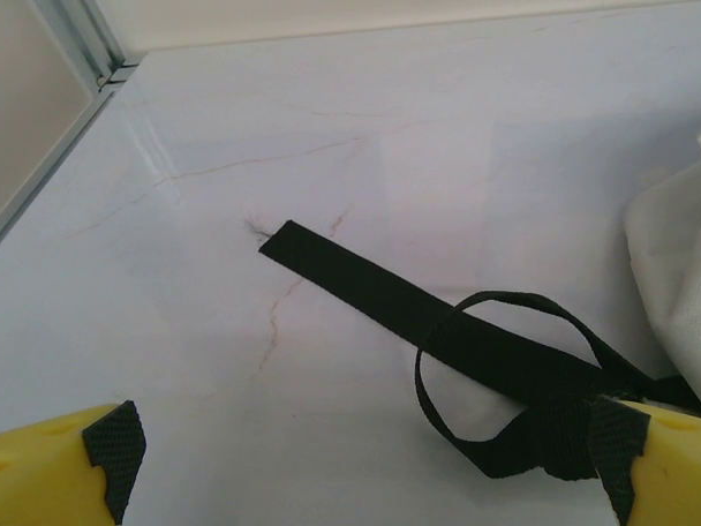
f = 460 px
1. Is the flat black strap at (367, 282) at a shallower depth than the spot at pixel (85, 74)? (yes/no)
yes
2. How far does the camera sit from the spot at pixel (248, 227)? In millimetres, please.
249 millimetres
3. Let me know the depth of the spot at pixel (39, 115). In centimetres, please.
37.8 centimetres
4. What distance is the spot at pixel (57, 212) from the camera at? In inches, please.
11.2 inches
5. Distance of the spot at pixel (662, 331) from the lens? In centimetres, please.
13.7 centimetres
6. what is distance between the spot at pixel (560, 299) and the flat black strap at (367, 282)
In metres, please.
0.085 metres
